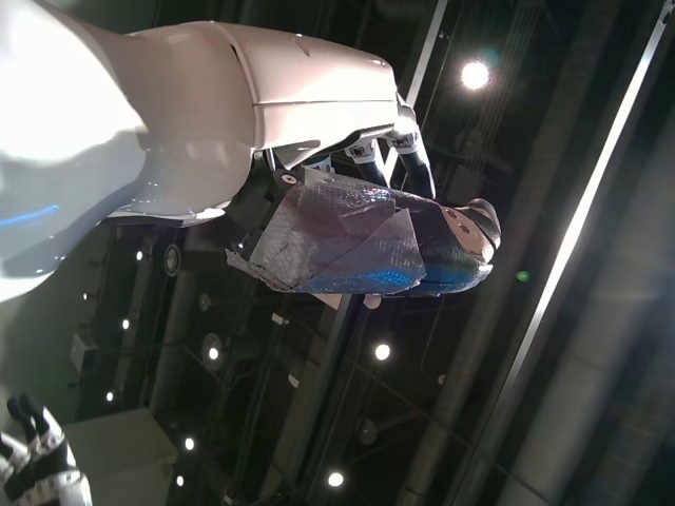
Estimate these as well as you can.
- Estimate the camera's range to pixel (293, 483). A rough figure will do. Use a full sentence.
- Pixel (293, 483) is at a depth of 83 centimetres.
